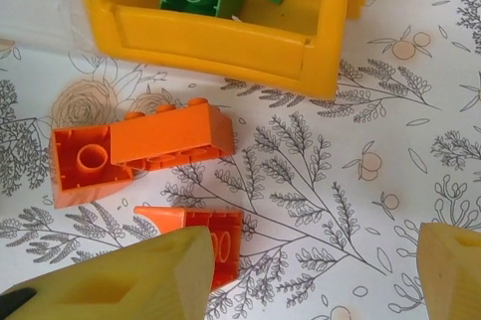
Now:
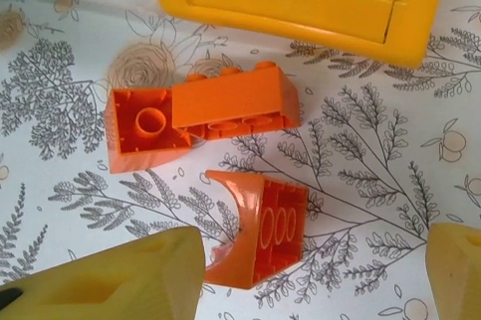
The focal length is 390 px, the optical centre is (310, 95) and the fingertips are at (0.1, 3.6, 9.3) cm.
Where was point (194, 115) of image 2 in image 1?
[133, 151]
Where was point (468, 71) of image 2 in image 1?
[382, 97]
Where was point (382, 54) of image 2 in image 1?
[300, 89]
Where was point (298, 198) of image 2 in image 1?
[233, 221]
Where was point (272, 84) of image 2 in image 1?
[203, 120]
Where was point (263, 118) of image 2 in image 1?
[198, 150]
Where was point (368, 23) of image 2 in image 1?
[285, 62]
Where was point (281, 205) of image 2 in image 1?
[213, 230]
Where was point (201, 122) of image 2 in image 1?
[139, 157]
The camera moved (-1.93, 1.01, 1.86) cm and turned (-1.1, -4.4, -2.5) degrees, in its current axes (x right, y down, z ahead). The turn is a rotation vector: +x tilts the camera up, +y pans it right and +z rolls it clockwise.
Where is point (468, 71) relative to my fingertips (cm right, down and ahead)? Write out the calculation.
Same point in image 1: (382, 97)
Lens distortion: small
Without the rotation = (382, 97) rotated by (1.1, 4.4, 2.5) degrees = (413, 93)
Shift in x = 413 − 468 = -55 px
Pixels from centre = 413 − 310 = 103 px
Depth = (focal length × move right − pixels from centre × move ahead) / shift = (390 × (-1.93) − 103 × 1.86) / (-55) = (-752.7 − 191.58) / (-55) = -944.28 / (-55) = 17.2 cm
Right of the camera = (x − centre x) × depth / focal length = (468 − 310) × 17.2 / 390 = 7.0 cm
Down from the camera = (y − centre y) × depth / focal length = (71 − 95) × 17.2 / 390 = -1.1 cm
From the fingertips = (right, down, depth) − fingertips = (7.0, -1.1, 17.2) − (0.1, 3.6, 9.3) = (6.9, -4.7, 7.9) cm
Is that point where the fingertips would close? no
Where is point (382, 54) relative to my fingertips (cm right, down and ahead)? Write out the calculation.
Same point in image 1: (300, 89)
Lens distortion: small
Without the rotation = (300, 89) rotated by (1.1, 4.4, 2.5) degrees = (330, 82)
Shift in x = 330 − 382 = -52 px
Pixels from centre = 330 − 310 = 20 px
Depth = (focal length × move right − pixels from centre × move ahead) / shift = (390 × (-1.93) − 20 × 1.86) / (-52) = (-752.7 − 37.2) / (-52) = -789.9 / (-52) = 15.2 cm
Right of the camera = (x − centre x) × depth / focal length = (382 − 310) × 15.2 / 390 = 2.8 cm
Down from the camera = (y − centre y) × depth / focal length = (54 − 95) × 15.2 / 390 = -1.6 cm
From the fingertips = (right, down, depth) − fingertips = (2.8, -1.6, 15.2) − (0.1, 3.6, 9.3) = (2.7, -5.2, 5.9) cm
Is that point where the fingertips would close? no
